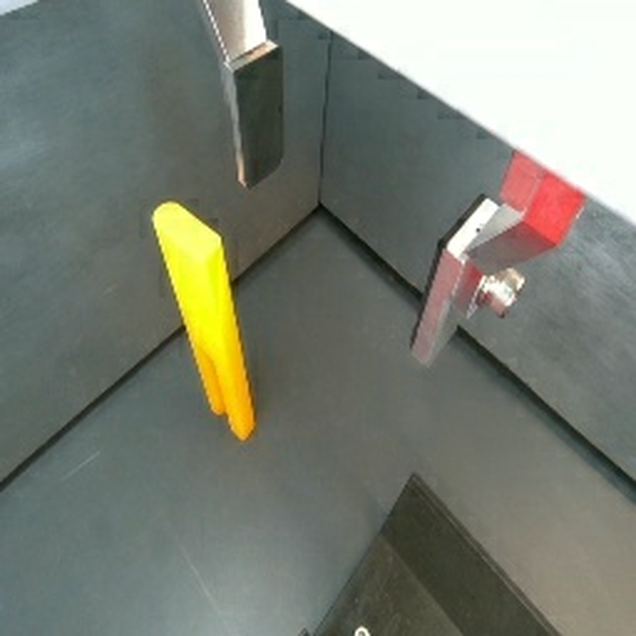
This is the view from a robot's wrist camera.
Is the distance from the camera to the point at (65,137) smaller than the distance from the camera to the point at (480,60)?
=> no
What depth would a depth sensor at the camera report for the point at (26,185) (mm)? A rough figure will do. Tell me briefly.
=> It's roughly 281 millimetres from the lens.
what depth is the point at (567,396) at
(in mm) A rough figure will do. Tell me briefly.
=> Its depth is about 296 millimetres.
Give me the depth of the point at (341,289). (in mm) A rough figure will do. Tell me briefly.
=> 371 millimetres.
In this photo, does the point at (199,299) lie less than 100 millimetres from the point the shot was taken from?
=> no
